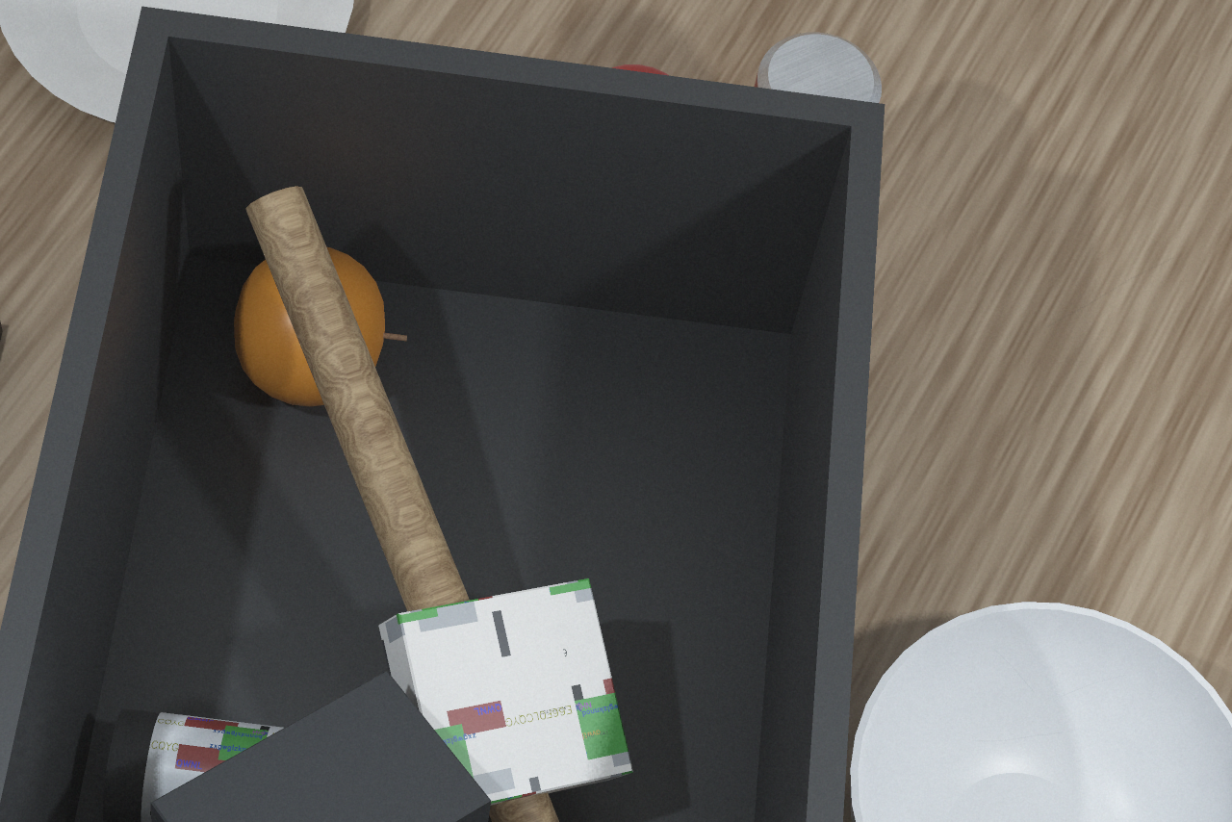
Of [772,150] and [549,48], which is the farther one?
[549,48]

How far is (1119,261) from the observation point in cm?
125.4

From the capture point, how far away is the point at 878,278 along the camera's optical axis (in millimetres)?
1238

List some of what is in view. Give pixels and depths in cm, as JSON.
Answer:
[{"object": "box", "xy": [515, 687], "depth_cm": 104.4}]

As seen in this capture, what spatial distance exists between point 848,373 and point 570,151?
168 mm

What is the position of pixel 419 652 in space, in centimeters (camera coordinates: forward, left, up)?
(103.3, 7.6, -9.3)

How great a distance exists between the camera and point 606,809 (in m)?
1.100

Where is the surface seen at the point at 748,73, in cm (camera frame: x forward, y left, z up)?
(128.6, -6.4, 16.2)

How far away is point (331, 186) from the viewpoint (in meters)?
1.145

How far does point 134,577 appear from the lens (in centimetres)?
113.0

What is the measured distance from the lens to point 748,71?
1287 millimetres

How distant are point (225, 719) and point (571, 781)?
0.157 metres

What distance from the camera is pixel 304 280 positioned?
42.09 inches

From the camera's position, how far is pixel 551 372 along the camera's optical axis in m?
1.195

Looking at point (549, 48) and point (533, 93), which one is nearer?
point (533, 93)

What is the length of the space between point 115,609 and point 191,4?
0.317m

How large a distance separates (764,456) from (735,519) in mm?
34
